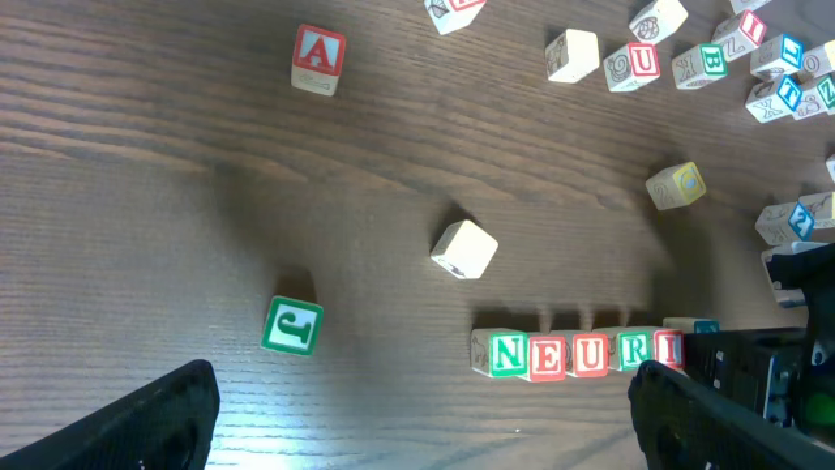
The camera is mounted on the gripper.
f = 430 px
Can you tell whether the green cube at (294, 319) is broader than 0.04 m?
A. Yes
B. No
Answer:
B
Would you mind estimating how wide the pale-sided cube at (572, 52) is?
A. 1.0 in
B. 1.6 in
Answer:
B
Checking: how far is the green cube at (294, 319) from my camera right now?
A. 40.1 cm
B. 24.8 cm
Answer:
B
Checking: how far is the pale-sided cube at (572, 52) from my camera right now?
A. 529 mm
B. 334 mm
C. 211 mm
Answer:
B
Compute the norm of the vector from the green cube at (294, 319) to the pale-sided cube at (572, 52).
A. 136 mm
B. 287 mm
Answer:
B
